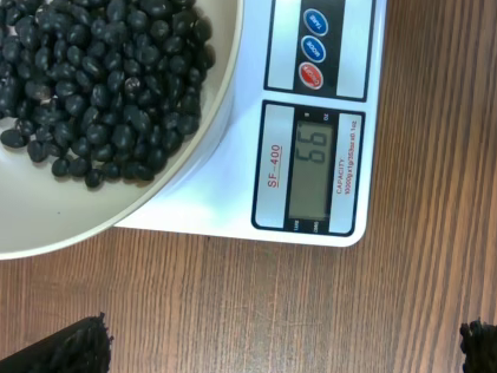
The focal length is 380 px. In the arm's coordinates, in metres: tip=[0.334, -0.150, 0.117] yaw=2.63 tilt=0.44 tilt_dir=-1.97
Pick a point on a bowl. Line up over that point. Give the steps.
Bowl: at (0, 211)
Going straight down, the gripper lands at: (306, 261)
Gap right in the picture: about -0.128 m
Gap up in the picture: about 0.029 m
Picture right, in the arm's axes = (cos(yaw), sin(yaw)) = (cos(2.63), sin(2.63)) = (-0.872, 0.490)
Picture up, in the arm's axes = (-sin(yaw), cos(yaw)) = (-0.490, -0.872)
Move = gap right * picture right + gap up * picture up = -0.128 * (-0.872, 0.490) + 0.029 * (-0.490, -0.872) = (0.097, -0.088) m
New position = tip + move = (0.334, -0.150) + (0.097, -0.088) = (0.431, -0.238) m
Distance to move = sqrt(0.097^2 + (-0.088)^2) = 0.131 m
Lined up before moving (within 0.02 m)? 0.131 >= 0.02, so no
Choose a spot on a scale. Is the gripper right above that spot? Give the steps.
Scale: at (280, 185)
Going straight down, the gripper lands at: (306, 261)
Gap right in the picture: about -0.014 m
Gap up in the picture: about 0.043 m
Picture right, in the arm's axes = (cos(yaw), sin(yaw)) = (cos(2.63), sin(2.63)) = (-0.872, 0.490)
Picture up, in the arm's axes = (-sin(yaw), cos(yaw)) = (-0.490, -0.872)
Move = gap right * picture right + gap up * picture up = -0.014 * (-0.872, 0.490) + 0.043 * (-0.490, -0.872) = (-0.009, -0.044) m
New position = tip + move = (0.334, -0.150) + (-0.009, -0.044) = (0.325, -0.194) m
Distance to move = sqrt((-0.009)^2 + (-0.044)^2) = 0.045 m
Lined up (within 0.02 m)? 0.045 >= 0.02, so no
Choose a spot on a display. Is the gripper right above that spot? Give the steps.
Display: at (309, 185)
Going straight down, the gripper lands at: (306, 261)
Gap right in the picture: about 0.001 m
Gap up in the picture: about 0.043 m
Picture right, in the arm's axes = (cos(yaw), sin(yaw)) = (cos(2.63), sin(2.63)) = (-0.872, 0.490)
Picture up, in the arm's axes = (-sin(yaw), cos(yaw)) = (-0.490, -0.872)
Move = gap right * picture right + gap up * picture up = 0.001 * (-0.872, 0.490) + 0.043 * (-0.490, -0.872) = (-0.022, -0.037) m
New position = tip + move = (0.334, -0.150) + (-0.022, -0.037) = (0.312, -0.187) m
Distance to move = sqrt((-0.022)^2 + (-0.037)^2) = 0.043 m
Lined up (within 0.02 m)? 0.043 >= 0.02, so no
